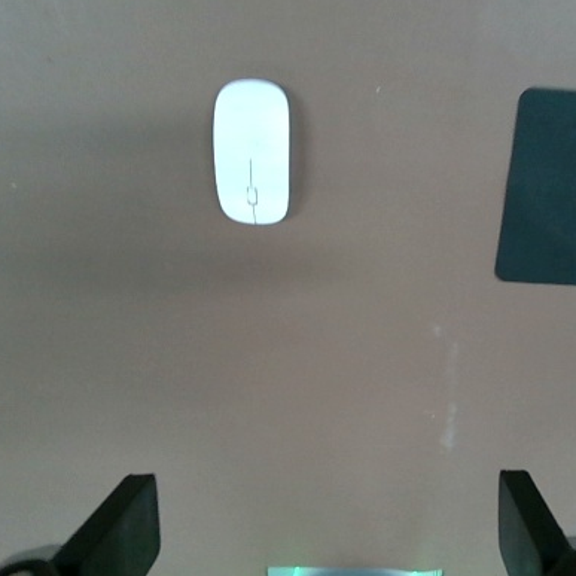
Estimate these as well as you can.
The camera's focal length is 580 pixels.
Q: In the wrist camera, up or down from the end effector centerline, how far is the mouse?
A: 0.154 m up
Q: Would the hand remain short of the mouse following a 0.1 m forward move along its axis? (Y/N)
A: Y
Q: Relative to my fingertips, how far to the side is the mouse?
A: 0.077 m left
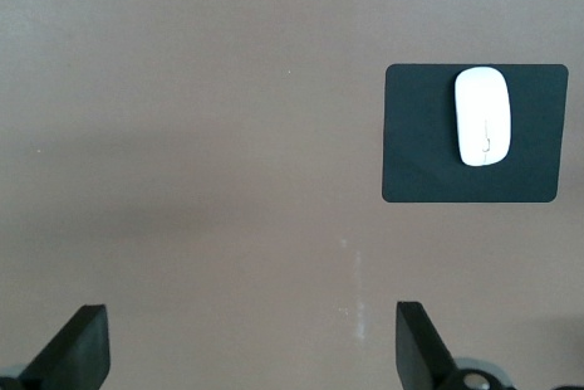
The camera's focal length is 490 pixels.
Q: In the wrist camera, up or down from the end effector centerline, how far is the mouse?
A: 0.073 m up
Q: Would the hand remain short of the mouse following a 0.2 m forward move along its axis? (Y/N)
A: Y
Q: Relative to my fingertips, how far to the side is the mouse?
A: 0.225 m right
